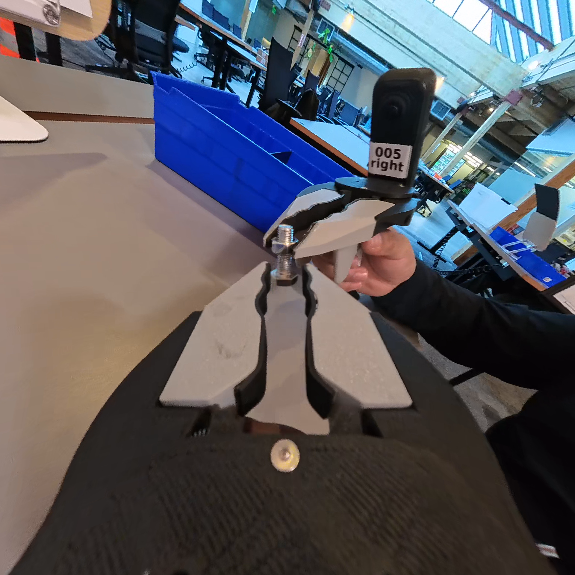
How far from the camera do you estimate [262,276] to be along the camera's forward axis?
0.117m

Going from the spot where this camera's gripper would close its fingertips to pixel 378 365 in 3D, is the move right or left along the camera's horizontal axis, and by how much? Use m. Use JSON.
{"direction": "right", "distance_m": 0.028}

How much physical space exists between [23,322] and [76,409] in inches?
2.71

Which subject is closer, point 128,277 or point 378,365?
point 378,365

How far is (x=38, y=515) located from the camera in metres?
0.108

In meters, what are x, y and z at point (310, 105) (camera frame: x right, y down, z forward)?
(0.184, -1.483, 1.967)

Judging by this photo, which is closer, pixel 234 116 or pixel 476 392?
pixel 234 116

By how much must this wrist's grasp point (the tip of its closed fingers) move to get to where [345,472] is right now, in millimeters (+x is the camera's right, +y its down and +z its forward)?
(12, 51, -105)

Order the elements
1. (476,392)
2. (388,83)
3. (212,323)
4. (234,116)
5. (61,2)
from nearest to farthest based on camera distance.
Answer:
(212,323), (388,83), (61,2), (234,116), (476,392)

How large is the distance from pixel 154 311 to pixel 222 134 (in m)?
0.235

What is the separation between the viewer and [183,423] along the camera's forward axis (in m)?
0.059

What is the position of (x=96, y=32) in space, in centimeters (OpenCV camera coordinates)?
(-19.8, -26.5, 25.0)

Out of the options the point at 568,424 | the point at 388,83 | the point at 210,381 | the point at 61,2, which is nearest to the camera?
the point at 210,381

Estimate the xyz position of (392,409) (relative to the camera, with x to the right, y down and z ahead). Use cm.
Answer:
(2.7, 3.2, 6.3)

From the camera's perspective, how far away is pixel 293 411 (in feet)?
0.648

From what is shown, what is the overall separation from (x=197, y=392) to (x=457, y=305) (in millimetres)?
370

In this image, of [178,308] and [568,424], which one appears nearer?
[178,308]

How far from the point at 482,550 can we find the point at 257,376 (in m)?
0.054

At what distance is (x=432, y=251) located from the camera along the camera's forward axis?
3784 millimetres

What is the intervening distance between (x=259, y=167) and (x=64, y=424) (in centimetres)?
29.9

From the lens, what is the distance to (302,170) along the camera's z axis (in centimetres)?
47.7

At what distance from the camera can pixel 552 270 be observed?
64.85 inches

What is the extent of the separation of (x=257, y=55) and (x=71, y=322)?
5397 millimetres

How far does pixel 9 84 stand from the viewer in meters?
0.317

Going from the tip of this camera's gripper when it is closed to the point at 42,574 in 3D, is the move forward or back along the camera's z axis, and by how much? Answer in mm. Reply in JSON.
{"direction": "back", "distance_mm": 115}

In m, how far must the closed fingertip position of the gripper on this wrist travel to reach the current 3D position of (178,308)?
0.117

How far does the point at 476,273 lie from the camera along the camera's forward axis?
2.381 m
